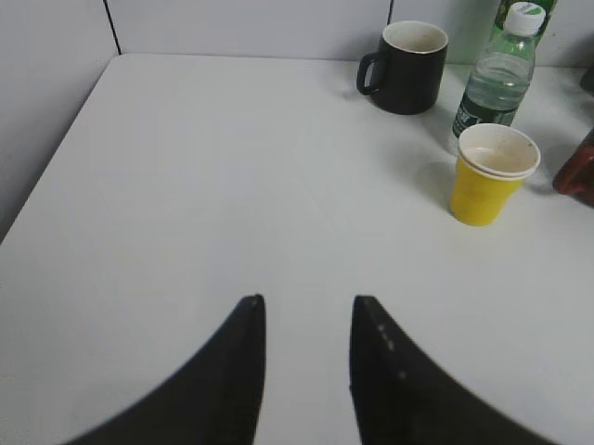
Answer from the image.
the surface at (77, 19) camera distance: 22.6 in
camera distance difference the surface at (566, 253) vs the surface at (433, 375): 14.4 in
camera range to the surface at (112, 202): 18.4 in
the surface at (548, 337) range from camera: 14.9 in
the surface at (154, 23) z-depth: 25.5 in
